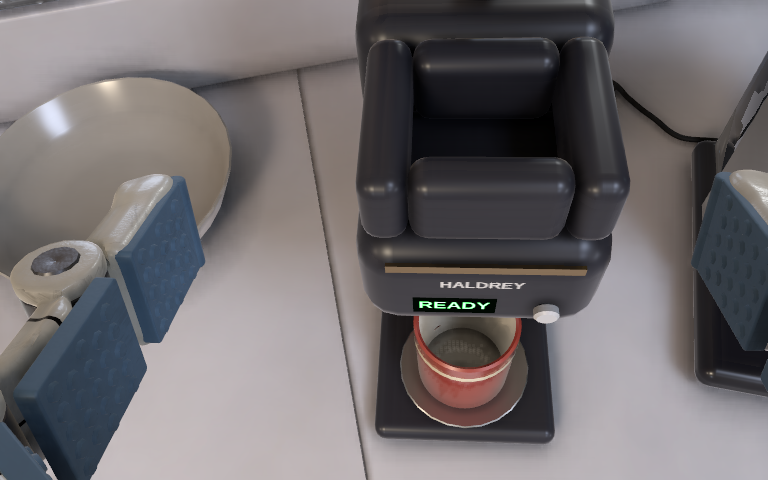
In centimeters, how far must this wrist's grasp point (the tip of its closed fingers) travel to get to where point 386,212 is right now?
16.5

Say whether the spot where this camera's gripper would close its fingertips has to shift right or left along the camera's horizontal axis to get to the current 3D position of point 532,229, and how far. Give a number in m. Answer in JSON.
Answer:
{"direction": "right", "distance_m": 0.058}

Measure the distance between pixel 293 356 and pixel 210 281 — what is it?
0.122 metres

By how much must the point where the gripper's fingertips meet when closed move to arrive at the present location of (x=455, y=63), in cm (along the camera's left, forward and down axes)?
(-2.4, 19.2, -8.4)

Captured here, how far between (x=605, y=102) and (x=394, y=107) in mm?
99

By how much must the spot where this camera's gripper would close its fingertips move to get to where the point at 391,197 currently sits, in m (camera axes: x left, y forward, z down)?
(0.009, 0.156, -0.014)

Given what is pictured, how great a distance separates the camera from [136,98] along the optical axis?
74.6 centimetres

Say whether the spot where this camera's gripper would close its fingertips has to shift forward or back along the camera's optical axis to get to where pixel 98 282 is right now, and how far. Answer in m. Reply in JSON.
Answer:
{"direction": "back", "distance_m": 0.032}

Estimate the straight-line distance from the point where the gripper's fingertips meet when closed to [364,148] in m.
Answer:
0.171

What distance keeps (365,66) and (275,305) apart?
326 mm

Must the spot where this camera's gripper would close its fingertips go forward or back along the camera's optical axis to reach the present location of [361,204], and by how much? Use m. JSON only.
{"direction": "forward", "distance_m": 0.165}

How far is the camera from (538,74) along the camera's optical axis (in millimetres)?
332

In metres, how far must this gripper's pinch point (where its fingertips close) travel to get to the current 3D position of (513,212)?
0.165

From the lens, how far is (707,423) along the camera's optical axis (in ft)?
1.815

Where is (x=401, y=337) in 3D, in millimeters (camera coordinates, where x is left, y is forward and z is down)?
(-16, 584, 87)

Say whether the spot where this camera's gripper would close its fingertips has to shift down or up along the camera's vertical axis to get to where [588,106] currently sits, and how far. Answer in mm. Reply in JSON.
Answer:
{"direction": "up", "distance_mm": 58}

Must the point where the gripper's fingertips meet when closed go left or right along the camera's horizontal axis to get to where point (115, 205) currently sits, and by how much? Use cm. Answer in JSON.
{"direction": "left", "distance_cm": 6.5}

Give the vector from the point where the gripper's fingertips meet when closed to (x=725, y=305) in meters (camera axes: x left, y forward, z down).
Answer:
(-0.053, -0.014, 0.017)

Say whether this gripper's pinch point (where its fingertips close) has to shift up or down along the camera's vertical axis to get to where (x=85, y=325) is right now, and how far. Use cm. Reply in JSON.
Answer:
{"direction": "down", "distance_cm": 1.8}

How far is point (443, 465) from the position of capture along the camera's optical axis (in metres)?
0.549
